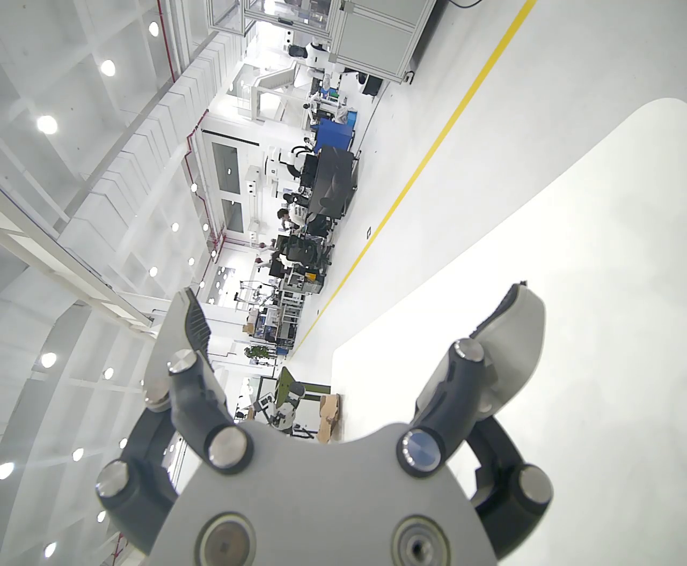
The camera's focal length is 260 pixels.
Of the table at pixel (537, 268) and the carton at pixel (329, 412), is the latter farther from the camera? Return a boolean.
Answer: true
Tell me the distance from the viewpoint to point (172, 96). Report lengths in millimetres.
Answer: 4483 millimetres
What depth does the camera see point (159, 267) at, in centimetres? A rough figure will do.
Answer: 542 centimetres
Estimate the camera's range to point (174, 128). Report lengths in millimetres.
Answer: 4658 millimetres
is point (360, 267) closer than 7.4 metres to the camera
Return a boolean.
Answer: true
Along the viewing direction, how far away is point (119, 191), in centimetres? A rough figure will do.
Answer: 401 centimetres
